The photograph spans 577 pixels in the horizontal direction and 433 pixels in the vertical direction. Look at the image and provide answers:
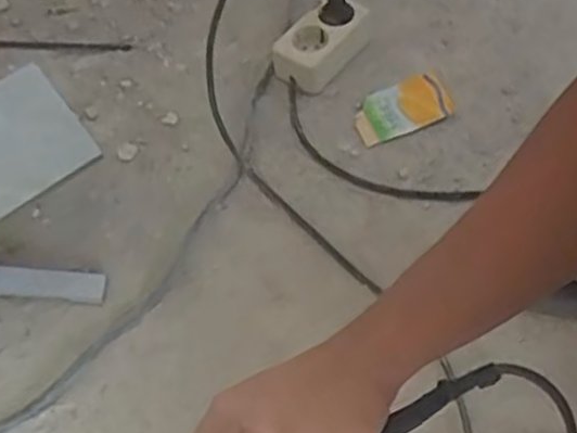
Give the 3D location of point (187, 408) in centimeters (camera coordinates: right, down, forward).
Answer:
(-8.3, 15.8, 65.7)

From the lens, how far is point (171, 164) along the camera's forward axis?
2.628ft

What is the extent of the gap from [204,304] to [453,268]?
0.349 metres

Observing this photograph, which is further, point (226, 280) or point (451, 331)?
point (226, 280)

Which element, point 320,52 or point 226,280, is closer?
point 226,280

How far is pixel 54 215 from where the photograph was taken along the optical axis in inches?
30.76

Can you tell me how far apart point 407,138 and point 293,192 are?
12.5 cm

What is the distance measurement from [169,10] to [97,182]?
0.781 feet

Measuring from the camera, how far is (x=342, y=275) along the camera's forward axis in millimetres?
698

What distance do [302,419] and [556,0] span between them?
2.029ft

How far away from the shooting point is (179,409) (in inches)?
25.88

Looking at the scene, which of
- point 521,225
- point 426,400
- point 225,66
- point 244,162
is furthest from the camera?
point 225,66

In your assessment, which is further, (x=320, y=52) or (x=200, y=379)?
(x=320, y=52)

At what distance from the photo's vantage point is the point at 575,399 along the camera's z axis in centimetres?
60.9

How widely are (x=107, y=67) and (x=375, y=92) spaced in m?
0.295

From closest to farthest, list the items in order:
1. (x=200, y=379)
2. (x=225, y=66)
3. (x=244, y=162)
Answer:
(x=200, y=379) → (x=244, y=162) → (x=225, y=66)

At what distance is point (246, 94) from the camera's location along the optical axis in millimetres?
870

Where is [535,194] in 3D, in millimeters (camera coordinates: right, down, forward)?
(121, -11, 383)

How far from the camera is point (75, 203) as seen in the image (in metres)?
0.786

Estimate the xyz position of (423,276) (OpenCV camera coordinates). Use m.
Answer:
(0.069, 0.031, 0.405)

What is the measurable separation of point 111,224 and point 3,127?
13.4cm

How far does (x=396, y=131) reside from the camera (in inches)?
30.51

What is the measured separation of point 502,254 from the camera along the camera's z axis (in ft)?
1.276
